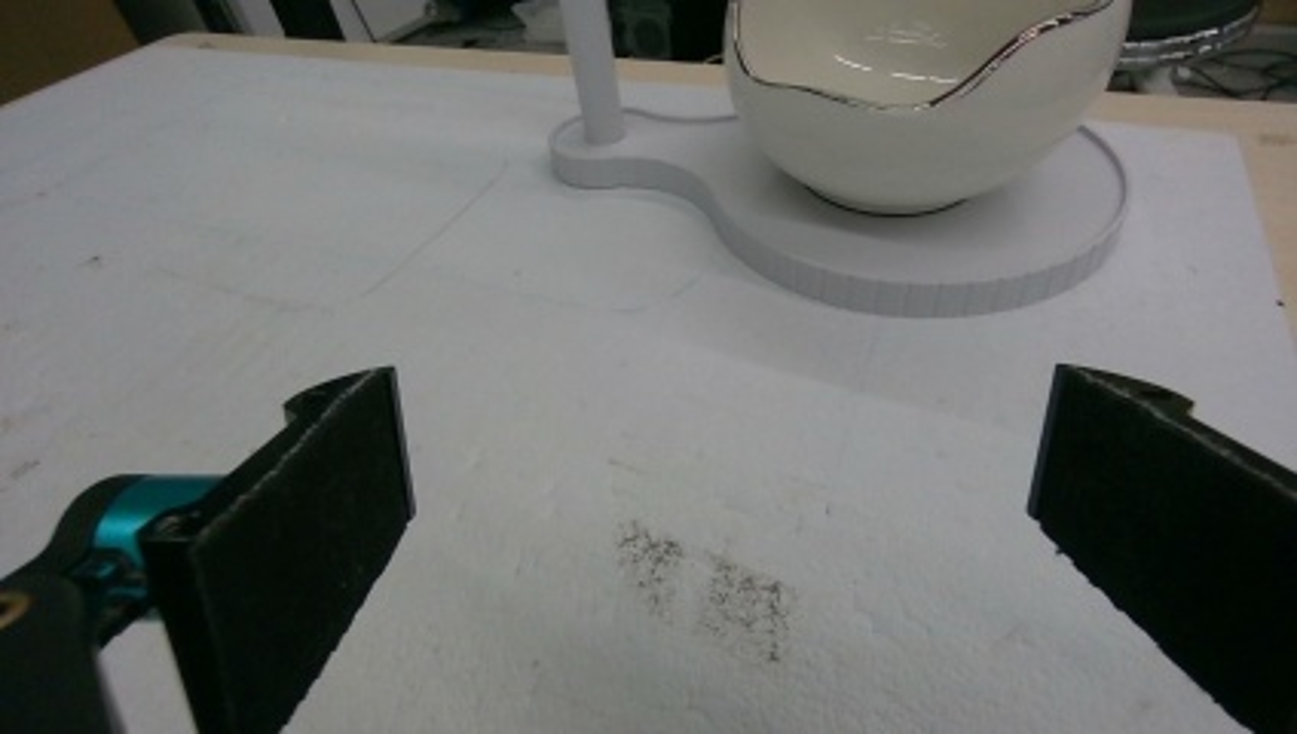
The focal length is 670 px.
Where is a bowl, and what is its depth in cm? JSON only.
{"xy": [919, 105], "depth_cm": 20.4}
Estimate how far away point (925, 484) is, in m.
0.19
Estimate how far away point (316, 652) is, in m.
0.07
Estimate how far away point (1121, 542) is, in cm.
7.9
